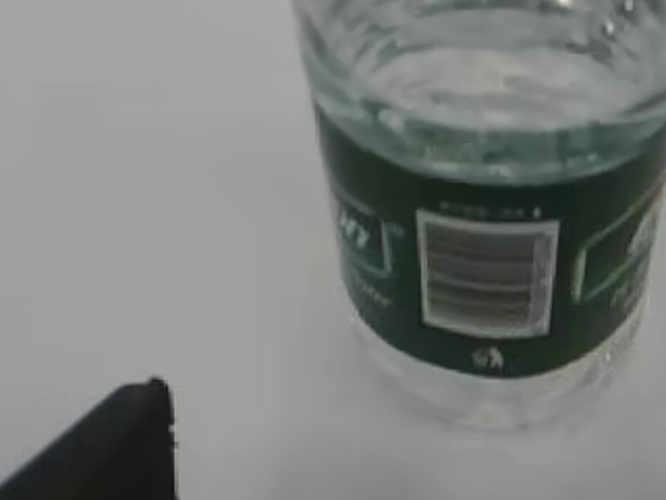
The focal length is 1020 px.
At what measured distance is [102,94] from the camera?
0.28 m

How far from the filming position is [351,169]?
152 mm

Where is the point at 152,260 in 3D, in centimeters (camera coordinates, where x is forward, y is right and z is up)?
(24.1, -4.1, -0.2)

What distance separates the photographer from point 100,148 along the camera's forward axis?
10.51 inches

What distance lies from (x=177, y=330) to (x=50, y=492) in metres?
0.13

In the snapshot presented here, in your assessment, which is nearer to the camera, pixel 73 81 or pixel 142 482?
pixel 142 482

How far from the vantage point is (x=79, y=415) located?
0.22 metres

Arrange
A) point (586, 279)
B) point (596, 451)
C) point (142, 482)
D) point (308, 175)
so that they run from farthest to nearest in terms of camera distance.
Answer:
point (308, 175)
point (596, 451)
point (586, 279)
point (142, 482)

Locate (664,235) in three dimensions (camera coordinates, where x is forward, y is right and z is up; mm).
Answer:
(226, 76, 3)

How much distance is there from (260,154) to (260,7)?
60 millimetres

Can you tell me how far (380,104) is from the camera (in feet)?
0.45

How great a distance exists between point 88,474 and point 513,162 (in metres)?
0.07

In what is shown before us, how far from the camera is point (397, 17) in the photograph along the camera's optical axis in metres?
0.13

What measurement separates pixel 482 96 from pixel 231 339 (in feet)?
0.36

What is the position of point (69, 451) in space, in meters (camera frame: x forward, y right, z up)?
(0.104, -0.025, -0.019)

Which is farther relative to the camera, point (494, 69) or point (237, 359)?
point (237, 359)

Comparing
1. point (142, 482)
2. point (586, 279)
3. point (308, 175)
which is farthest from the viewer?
point (308, 175)

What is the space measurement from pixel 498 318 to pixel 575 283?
14 mm

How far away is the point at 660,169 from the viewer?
151 millimetres

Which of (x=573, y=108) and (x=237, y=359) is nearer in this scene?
(x=573, y=108)

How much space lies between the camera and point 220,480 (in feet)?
0.67

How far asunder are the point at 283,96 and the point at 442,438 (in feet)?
0.36

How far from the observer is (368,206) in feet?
0.51
